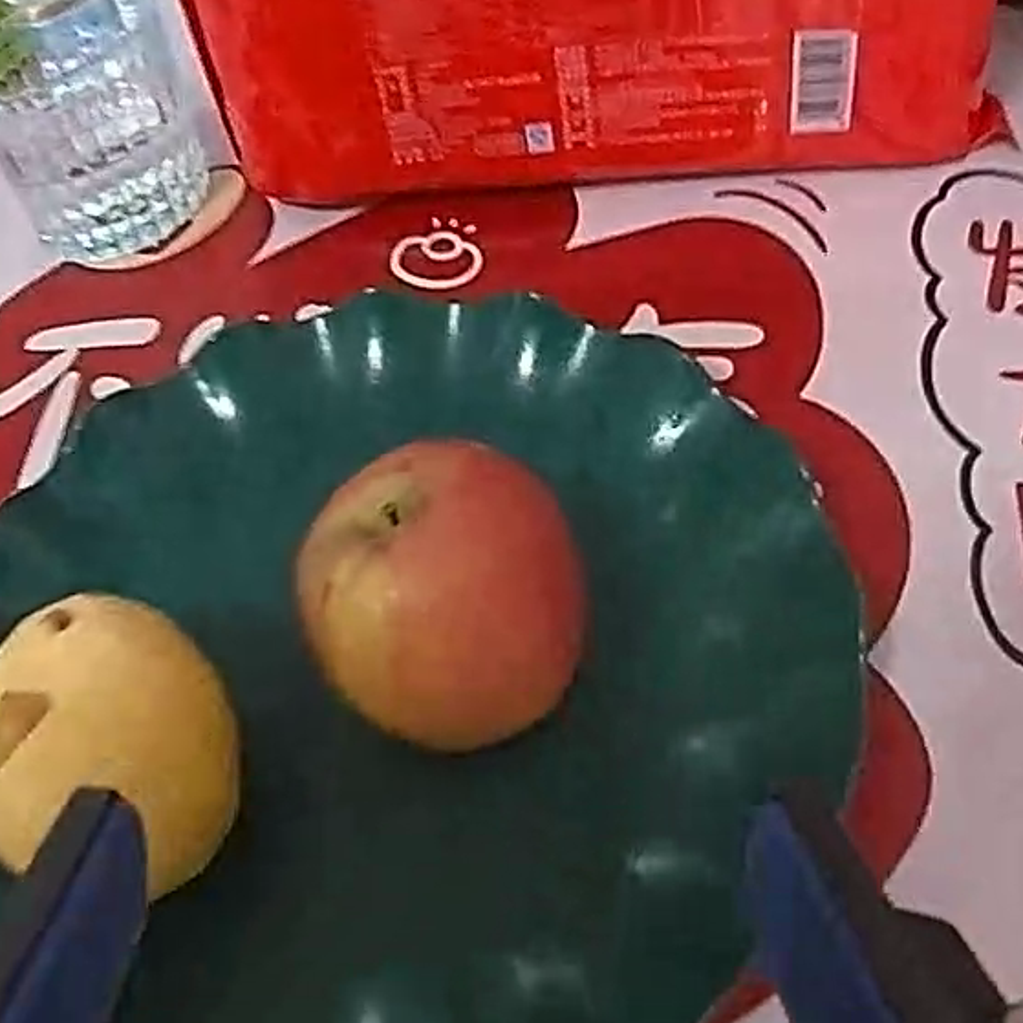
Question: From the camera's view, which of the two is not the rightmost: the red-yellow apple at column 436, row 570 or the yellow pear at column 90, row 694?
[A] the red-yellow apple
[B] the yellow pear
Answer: B

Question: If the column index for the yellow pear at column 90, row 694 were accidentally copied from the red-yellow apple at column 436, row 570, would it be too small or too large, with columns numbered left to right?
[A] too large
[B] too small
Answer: A

